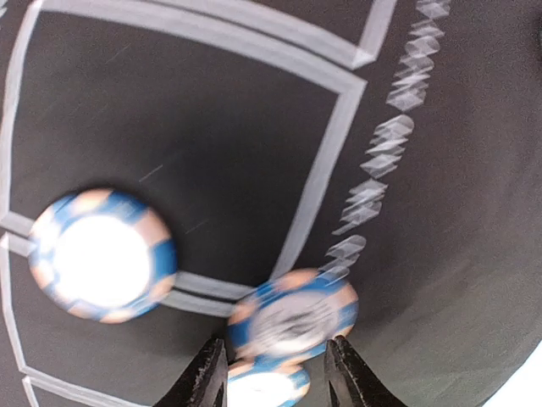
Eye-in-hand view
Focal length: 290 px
Q: Work out whether the point at (125,75) or the point at (482,160) is the more distant one.
A: the point at (482,160)
Q: Which object, the point at (164,101) or the point at (375,218), has more distance to the camera?
A: the point at (375,218)
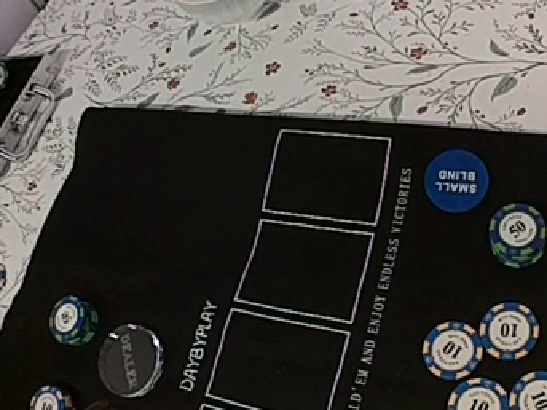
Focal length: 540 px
Q: Work out whether the point at (107,118) or the point at (356,230) is the more distant one.
A: the point at (107,118)
Q: Which object, the point at (373,27) or the point at (354,212), has more distance to the camera?
A: the point at (373,27)
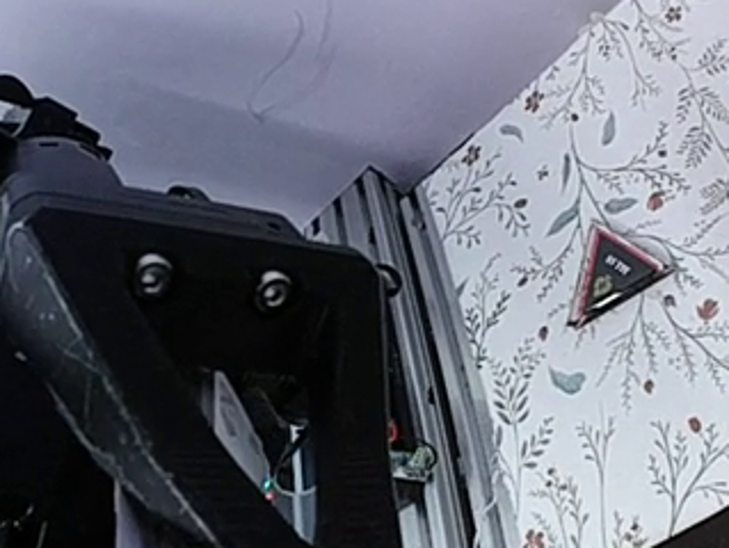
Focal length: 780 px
Q: Work out whether the point at (19,450) or the point at (263,92) is the more distant one.
A: the point at (263,92)
Q: Which object, the point at (195,160) or the point at (586,444), has more distance to the camera?
A: the point at (195,160)
